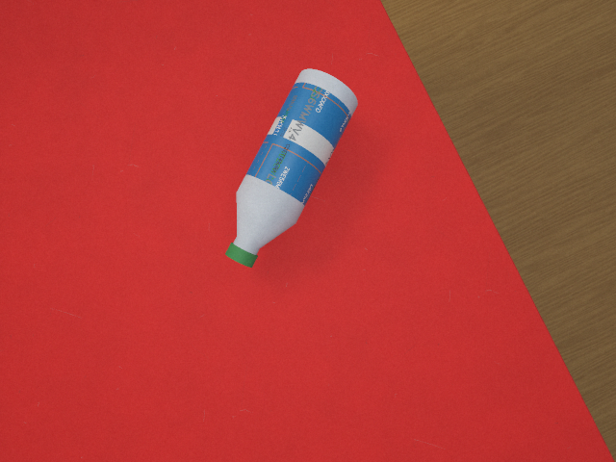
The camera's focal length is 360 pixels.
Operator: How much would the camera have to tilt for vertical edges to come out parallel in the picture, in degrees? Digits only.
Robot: 87
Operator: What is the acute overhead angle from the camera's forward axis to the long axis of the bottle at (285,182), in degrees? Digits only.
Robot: 28
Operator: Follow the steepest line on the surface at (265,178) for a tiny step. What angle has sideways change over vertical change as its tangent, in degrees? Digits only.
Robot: 74
